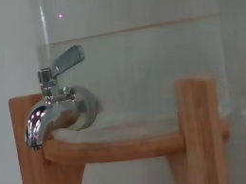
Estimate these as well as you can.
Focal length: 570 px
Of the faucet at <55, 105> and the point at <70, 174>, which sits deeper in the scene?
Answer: the point at <70, 174>
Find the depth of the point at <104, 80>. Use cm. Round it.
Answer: around 42 centimeters
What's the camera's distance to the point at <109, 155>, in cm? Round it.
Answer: around 41 centimeters
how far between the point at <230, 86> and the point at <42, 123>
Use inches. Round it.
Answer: around 9 inches
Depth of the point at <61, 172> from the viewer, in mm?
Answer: around 477 millimeters
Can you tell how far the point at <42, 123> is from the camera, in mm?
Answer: around 395 millimeters
